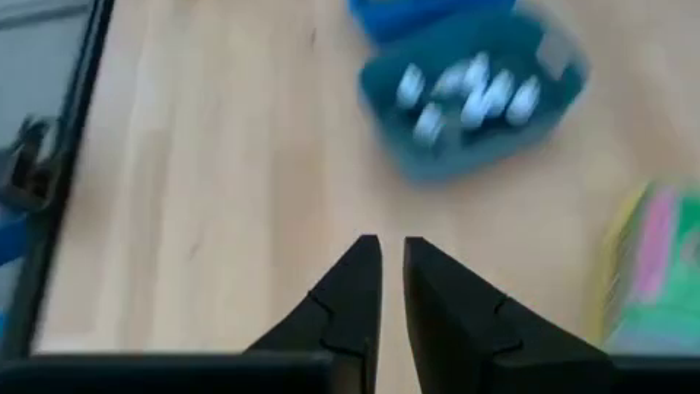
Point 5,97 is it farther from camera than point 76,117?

yes

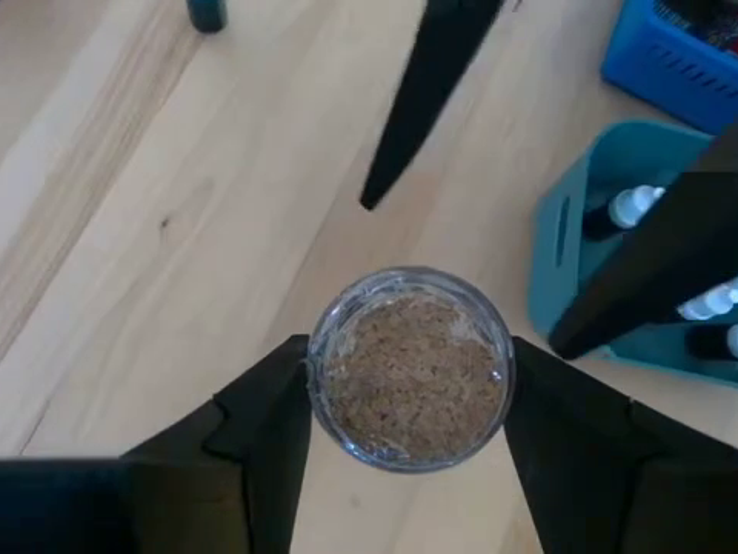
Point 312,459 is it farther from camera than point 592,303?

yes

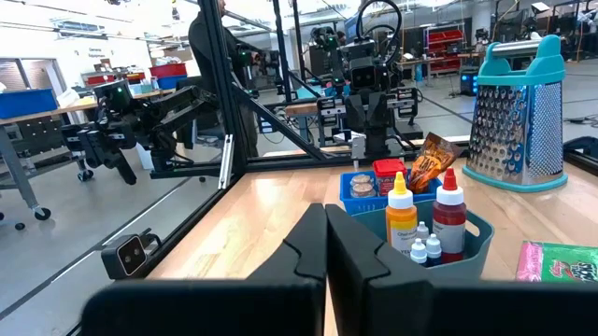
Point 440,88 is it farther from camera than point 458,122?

yes

